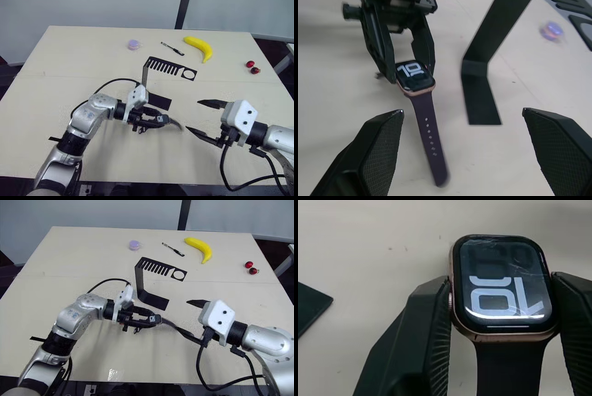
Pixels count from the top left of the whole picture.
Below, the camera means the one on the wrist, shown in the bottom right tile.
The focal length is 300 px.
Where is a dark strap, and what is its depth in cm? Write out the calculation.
Position in the image: (507, 393)
Edges: (476, 388), (538, 387)
Size in the image = √((538 − 476)² + (388 − 387)²) = 62 px
Physical size ≈ 1.8 cm
Distance from the camera = focal length × physical size ÷ size in the image = 300 × 1.8 ÷ 62 = 8.7 cm
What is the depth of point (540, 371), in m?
0.087
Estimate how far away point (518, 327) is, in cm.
8.4
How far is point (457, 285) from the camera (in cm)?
9.3
